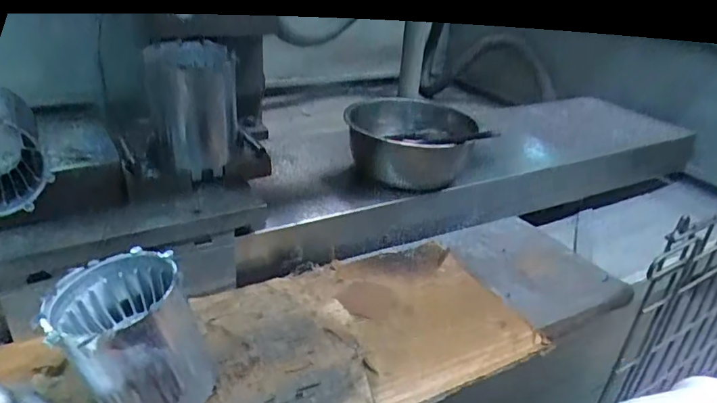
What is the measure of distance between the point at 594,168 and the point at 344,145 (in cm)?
40.7

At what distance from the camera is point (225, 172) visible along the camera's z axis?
568 millimetres

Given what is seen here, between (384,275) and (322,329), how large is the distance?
0.11m

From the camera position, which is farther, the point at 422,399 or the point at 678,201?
the point at 678,201

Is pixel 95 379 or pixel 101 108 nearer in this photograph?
pixel 95 379

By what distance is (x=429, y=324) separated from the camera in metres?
0.53

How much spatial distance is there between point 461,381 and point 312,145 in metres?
0.46

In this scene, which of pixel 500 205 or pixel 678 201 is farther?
pixel 678 201

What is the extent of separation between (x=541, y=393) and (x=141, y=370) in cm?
83.2

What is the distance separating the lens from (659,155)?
0.90 metres

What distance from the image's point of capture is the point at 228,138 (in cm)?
58.2

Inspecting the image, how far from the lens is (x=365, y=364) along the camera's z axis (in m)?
0.47

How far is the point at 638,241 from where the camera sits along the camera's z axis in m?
0.82

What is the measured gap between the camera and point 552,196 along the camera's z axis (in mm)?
813

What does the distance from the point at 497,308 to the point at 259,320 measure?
25.2cm

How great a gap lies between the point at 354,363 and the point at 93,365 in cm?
22.1

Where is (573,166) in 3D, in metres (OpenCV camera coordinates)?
(0.337, -0.055, 0.810)

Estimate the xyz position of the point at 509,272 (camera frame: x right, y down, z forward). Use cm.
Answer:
(18.2, 8.6, 62.3)

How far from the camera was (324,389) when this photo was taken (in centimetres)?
45.1

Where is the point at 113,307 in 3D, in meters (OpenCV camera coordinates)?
(-0.199, 0.086, 0.419)

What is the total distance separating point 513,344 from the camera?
19.95 inches

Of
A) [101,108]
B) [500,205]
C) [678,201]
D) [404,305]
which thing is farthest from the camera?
[101,108]

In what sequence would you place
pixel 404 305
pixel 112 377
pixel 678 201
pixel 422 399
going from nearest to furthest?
1. pixel 112 377
2. pixel 422 399
3. pixel 404 305
4. pixel 678 201
